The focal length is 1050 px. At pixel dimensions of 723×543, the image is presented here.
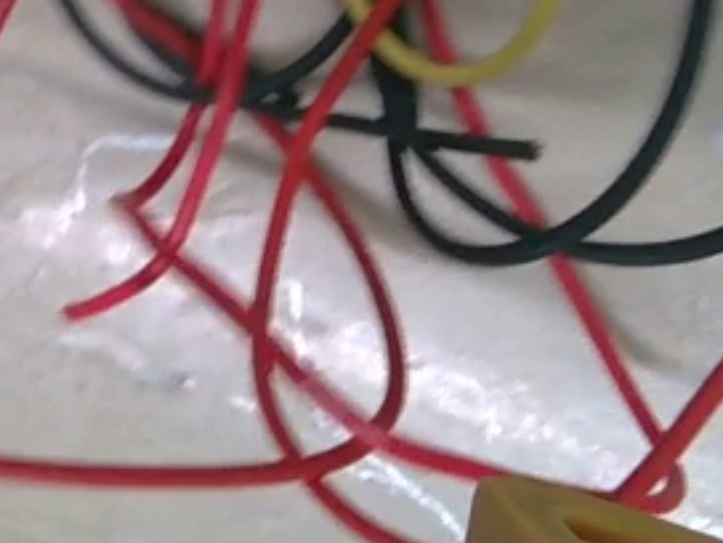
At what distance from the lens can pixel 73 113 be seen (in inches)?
7.54

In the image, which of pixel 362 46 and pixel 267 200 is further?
pixel 267 200

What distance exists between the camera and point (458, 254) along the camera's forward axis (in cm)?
18.1

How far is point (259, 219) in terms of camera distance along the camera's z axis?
7.57 inches

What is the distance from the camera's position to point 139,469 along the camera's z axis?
21.2 centimetres

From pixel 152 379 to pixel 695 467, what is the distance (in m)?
0.10

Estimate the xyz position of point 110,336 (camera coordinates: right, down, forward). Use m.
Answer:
(-0.049, 0.013, 0.204)

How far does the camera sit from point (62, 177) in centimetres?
19.6

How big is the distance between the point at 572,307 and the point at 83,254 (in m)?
0.09

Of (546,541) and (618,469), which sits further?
(618,469)

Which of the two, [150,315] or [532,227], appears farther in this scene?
[150,315]

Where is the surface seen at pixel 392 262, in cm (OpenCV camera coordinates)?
(0.5, -0.2, 19.1)

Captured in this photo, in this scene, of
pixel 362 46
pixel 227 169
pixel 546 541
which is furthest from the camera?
pixel 227 169

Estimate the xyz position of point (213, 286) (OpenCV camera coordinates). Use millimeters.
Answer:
(-28, 3, 195)

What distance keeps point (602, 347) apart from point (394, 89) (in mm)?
56

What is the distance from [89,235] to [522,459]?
8.9 cm

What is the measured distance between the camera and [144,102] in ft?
0.62

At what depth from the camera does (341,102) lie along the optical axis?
18.3cm

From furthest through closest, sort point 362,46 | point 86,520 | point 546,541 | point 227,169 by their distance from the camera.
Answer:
point 86,520 → point 227,169 → point 362,46 → point 546,541

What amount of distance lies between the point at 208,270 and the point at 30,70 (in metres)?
0.05

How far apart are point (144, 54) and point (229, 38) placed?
0.02 meters

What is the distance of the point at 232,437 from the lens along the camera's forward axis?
8.14 inches

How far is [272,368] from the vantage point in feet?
0.66
